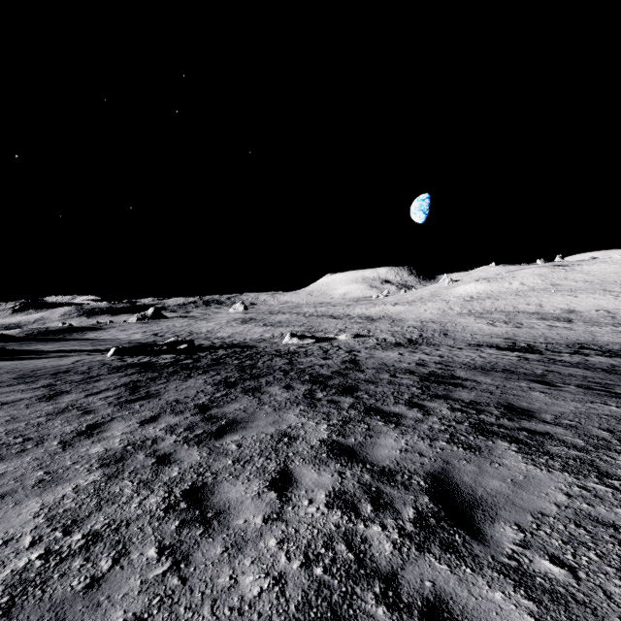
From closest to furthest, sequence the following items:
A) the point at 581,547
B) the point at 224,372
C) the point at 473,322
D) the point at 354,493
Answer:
the point at 581,547 → the point at 354,493 → the point at 224,372 → the point at 473,322

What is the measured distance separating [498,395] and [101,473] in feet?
27.2

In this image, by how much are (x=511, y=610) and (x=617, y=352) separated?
24.7m

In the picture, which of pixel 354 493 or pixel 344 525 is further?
pixel 354 493

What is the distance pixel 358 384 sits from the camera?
9867mm

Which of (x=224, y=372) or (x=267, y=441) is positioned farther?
(x=224, y=372)

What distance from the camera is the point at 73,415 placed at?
7.12 meters

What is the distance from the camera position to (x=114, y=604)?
2.23 metres

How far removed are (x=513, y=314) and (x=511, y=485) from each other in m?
48.7

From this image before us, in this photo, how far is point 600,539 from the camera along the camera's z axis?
2602 millimetres

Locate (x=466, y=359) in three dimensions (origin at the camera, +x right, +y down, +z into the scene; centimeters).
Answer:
(839, 264, 1672)

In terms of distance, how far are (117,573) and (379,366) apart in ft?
41.4

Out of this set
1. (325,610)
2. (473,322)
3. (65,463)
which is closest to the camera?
(325,610)

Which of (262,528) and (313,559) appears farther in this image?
(262,528)

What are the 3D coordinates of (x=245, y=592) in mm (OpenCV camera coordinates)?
(-479, 2090, 2303)

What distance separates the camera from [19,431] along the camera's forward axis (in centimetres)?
615

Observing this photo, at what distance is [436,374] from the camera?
455 inches

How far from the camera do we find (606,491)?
3252mm

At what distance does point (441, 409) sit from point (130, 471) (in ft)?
18.8

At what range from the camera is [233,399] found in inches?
325

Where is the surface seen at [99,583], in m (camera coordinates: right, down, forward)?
(-1.65, 2.14, 2.43)

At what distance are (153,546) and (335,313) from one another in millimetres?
75832

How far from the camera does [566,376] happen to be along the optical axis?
10.8m
